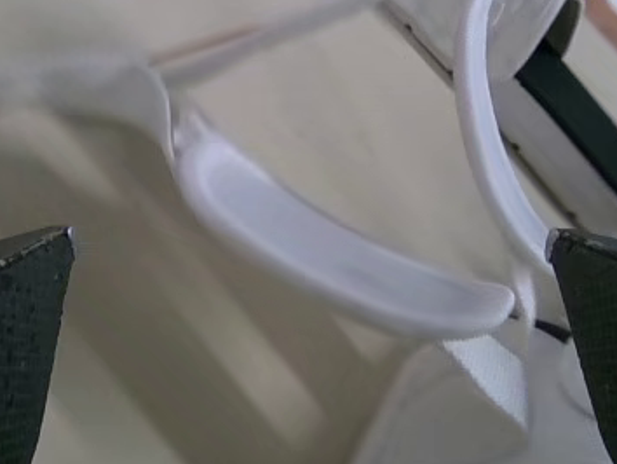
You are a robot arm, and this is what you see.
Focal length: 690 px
Prompt: Which is the more faraway one, point (x=328, y=389) or point (x=560, y=204)?
Response: point (x=560, y=204)

Prompt: depth of point (x=23, y=416)
Measure in millimetres. Just the number.
Response: 79

Prompt: which is deeper point (x=58, y=119) or point (x=185, y=150)
Response: point (x=58, y=119)

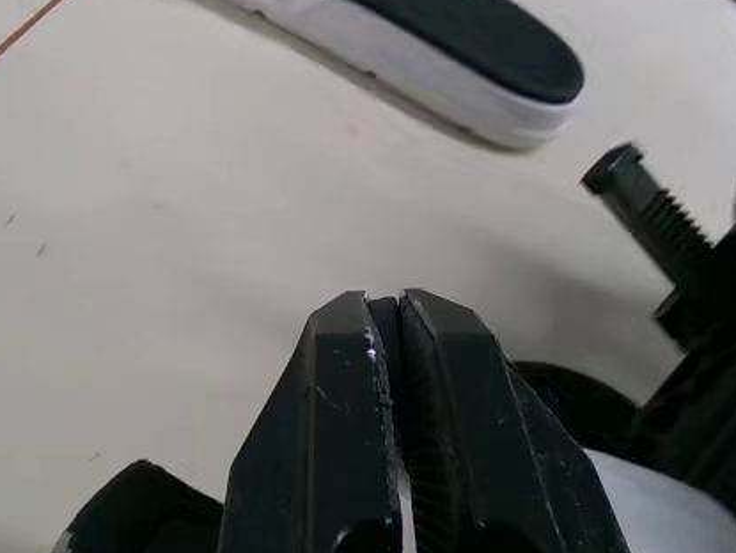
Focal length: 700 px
Prompt: Which is the more faraway one, point (x=720, y=518) or point (x=288, y=62)?
Response: point (x=288, y=62)

Prompt: depth of point (x=502, y=442)
Measure in millimetres. Just the number.
Response: 67

